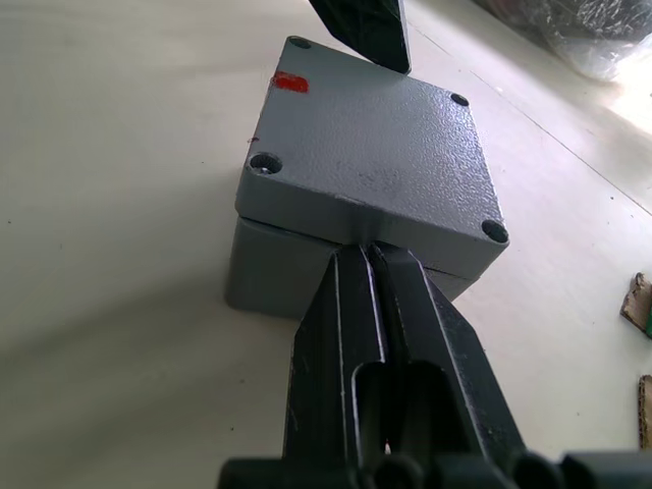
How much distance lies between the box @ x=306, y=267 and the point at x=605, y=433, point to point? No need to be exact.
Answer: around 13 centimeters
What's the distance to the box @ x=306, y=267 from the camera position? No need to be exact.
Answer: around 11 centimeters
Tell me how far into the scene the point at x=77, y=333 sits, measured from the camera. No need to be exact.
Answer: around 11 centimeters
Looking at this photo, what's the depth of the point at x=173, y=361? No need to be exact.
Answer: around 11 centimeters
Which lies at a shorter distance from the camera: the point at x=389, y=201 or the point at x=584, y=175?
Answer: the point at x=389, y=201
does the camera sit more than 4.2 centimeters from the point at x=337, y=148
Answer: yep
